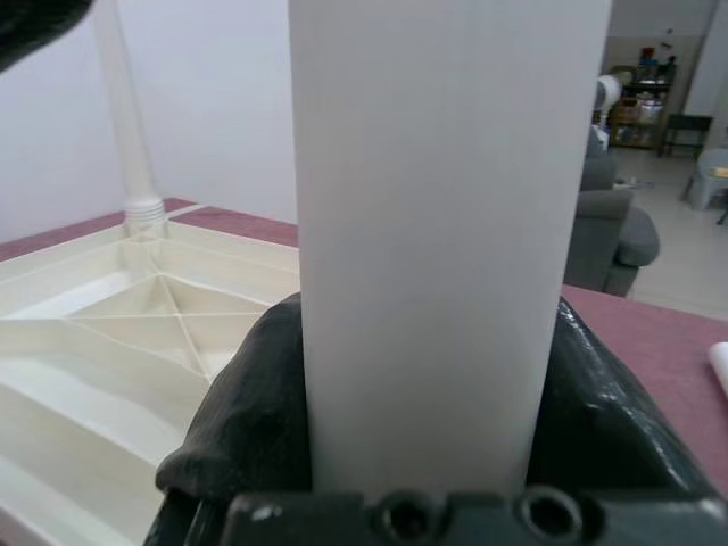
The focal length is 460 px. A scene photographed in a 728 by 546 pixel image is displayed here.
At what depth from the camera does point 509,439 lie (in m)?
0.060

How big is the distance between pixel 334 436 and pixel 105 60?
62.0 centimetres

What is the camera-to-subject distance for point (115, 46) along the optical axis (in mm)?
535

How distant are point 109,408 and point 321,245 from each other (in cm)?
31.6

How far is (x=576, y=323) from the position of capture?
6.7 centimetres

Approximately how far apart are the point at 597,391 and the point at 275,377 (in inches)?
1.58

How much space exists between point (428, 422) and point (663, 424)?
0.092 feet

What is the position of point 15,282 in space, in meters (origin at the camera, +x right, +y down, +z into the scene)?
(-0.356, 0.015, 0.466)

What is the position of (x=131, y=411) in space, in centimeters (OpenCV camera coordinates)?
(-15.7, 9.6, 30.8)

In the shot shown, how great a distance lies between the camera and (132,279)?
1.667ft

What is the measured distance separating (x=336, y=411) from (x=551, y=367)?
2.9 centimetres

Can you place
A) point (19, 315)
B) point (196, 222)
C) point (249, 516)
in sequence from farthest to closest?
1. point (196, 222)
2. point (19, 315)
3. point (249, 516)

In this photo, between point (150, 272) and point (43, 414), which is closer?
point (43, 414)

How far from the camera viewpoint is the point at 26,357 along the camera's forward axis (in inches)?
14.08

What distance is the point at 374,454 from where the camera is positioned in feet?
0.202

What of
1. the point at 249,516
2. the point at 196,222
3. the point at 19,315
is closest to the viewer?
the point at 249,516

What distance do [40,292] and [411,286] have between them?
0.536 meters

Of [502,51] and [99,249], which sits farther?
[99,249]

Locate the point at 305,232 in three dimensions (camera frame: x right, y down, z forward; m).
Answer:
(-0.008, -0.005, 0.060)

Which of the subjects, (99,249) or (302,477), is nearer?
(302,477)

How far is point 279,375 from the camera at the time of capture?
6.0cm

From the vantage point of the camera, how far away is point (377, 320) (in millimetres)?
56

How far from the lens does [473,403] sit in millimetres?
57
